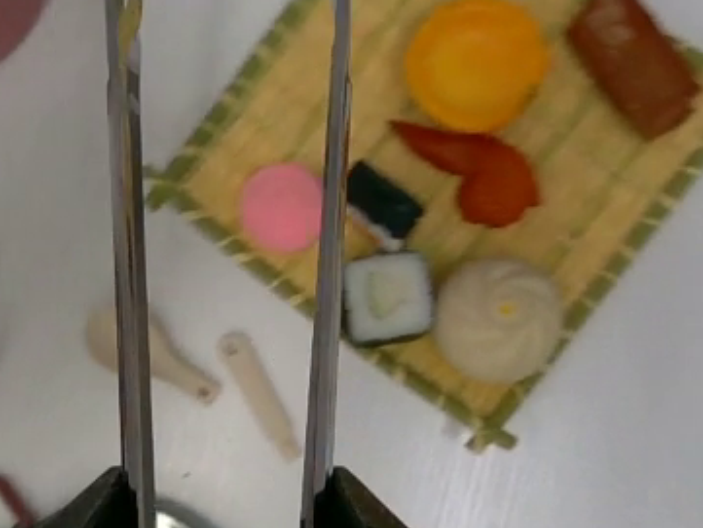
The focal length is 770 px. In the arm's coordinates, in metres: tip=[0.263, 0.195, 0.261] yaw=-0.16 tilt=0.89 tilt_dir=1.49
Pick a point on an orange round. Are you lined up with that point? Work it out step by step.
Orange round: pixel (478, 63)
Spot straight below the gripper: (279, 417)
Offset right in the picture ≈ 0.094 m
Offset up in the picture ≈ 0.167 m
Picture right, in the arm's axes = (cos(yaw), sin(yaw)) = (cos(-0.16), sin(-0.16)) = (0.987, -0.159)
Picture up, in the arm's axes = (-sin(yaw), cos(yaw)) = (0.159, 0.987)
Move = offset right · picture right + offset up · picture up = 0.094 · (0.987, -0.159) + 0.167 · (0.159, 0.987) = (0.119, 0.150) m
New position = tip + move = (0.263, 0.195) + (0.119, 0.150) = (0.382, 0.345) m
Length of the move = √(0.119² + 0.150²) = 0.191 m
Lined up (within 0.02 m)? 0.191 ≥ 0.02, so no
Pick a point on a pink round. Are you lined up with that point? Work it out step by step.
Pink round: pixel (283, 205)
Spot straight below the gripper: (279, 417)
Offset right in the picture ≈ 0.002 m
Offset up in the picture ≈ 0.105 m
Picture right, in the arm's axes = (cos(yaw), sin(yaw)) = (cos(-0.16), sin(-0.16)) = (0.987, -0.159)
Picture up, in the arm's axes = (-sin(yaw), cos(yaw)) = (0.159, 0.987)
Move = offset right · picture right + offset up · picture up = 0.002 · (0.987, -0.159) + 0.105 · (0.159, 0.987) = (0.019, 0.103) m
New position = tip + move = (0.263, 0.195) + (0.019, 0.103) = (0.282, 0.298) m
Length of the move = √(0.019² + 0.103²) = 0.105 m
Lined up (within 0.02 m)? 0.105 ≥ 0.02, so no
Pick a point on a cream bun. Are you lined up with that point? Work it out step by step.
Cream bun: pixel (497, 316)
Spot straight below the gripper: (279, 417)
Offset right in the picture ≈ 0.100 m
Offset up in the picture ≈ 0.047 m
Picture right, in the arm's axes = (cos(yaw), sin(yaw)) = (cos(-0.16), sin(-0.16)) = (0.987, -0.159)
Picture up, in the arm's axes = (-sin(yaw), cos(yaw)) = (0.159, 0.987)
Move = offset right · picture right + offset up · picture up = 0.100 · (0.987, -0.159) + 0.047 · (0.159, 0.987) = (0.106, 0.030) m
New position = tip + move = (0.263, 0.195) + (0.106, 0.030) = (0.369, 0.225) m
Length of the move = √(0.106² + 0.030²) = 0.110 m
Lined up (within 0.02 m)? 0.110 ≥ 0.02, so no
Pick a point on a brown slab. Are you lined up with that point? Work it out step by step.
Brown slab: pixel (633, 57)
Spot straight below the gripper: (279, 417)
Offset right in the picture ≈ 0.165 m
Offset up in the picture ≈ 0.169 m
Picture right, in the arm's axes = (cos(yaw), sin(yaw)) = (cos(-0.16), sin(-0.16)) = (0.987, -0.159)
Picture up, in the arm's axes = (-sin(yaw), cos(yaw)) = (0.159, 0.987)
Move = offset right · picture right + offset up · picture up = 0.165 · (0.987, -0.159) + 0.169 · (0.159, 0.987) = (0.190, 0.141) m
New position = tip + move = (0.263, 0.195) + (0.190, 0.141) = (0.453, 0.336) m
Length of the move = √(0.190² + 0.141²) = 0.237 m
Lined up (within 0.02 m)? 0.237 ≥ 0.02, so no
